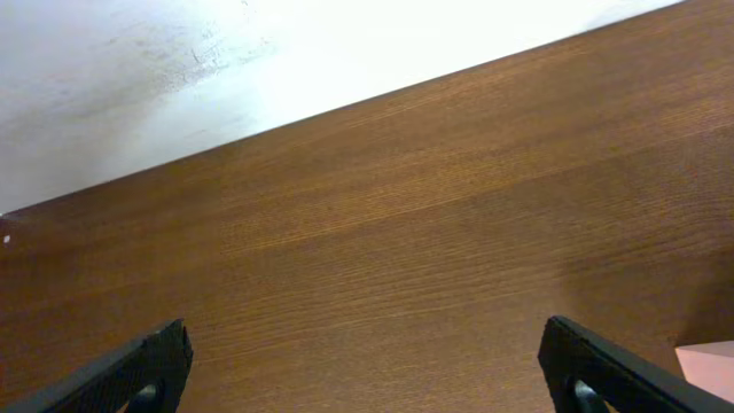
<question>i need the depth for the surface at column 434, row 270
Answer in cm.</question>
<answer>Estimated at 37.8 cm.</answer>
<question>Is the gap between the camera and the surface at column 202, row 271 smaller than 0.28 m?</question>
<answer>no</answer>
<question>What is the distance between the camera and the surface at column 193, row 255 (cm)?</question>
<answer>I'd estimate 44.5 cm.</answer>
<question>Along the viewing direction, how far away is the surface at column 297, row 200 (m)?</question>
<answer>Looks like 0.434 m.</answer>
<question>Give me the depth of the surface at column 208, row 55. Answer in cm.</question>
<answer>Approximately 34.4 cm.</answer>
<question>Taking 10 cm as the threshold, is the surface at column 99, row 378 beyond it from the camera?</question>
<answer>no</answer>
